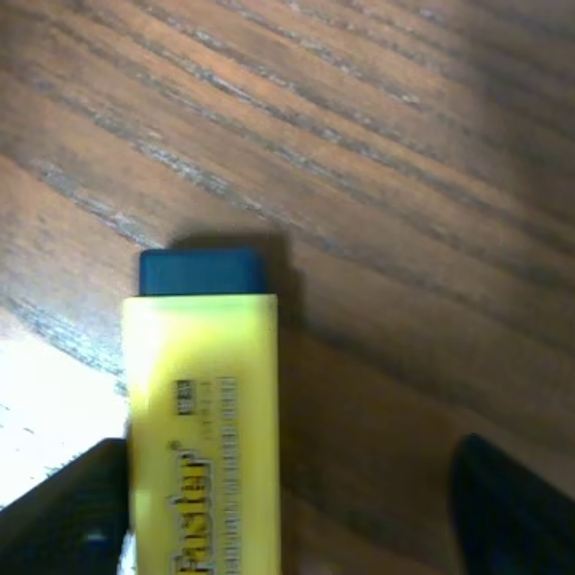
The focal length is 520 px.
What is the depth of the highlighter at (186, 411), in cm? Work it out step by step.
True span ≈ 2.5 cm
Opposite edges: (131, 413), (277, 410)
Span in pixels = sqrt((277 - 131)^2 + (413 - 410)^2) = 146 px
Depth = focal length * true span / span in pixels = 520 * 2.5 / 146 = 8.9 cm
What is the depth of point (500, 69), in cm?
10.7
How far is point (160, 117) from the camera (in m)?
0.105
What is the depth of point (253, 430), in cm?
9.2
